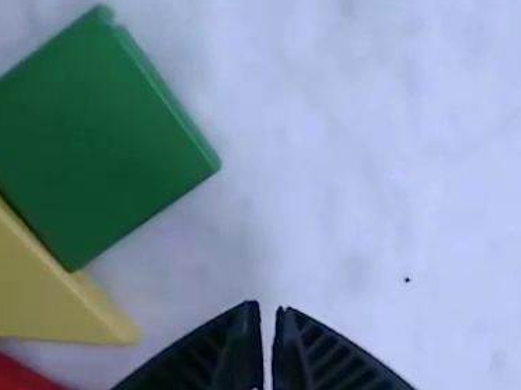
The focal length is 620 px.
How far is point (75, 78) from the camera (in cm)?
11.1
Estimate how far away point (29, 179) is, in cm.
11.4
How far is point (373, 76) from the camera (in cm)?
12.2
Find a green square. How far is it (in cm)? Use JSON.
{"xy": [83, 154], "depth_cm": 11.4}
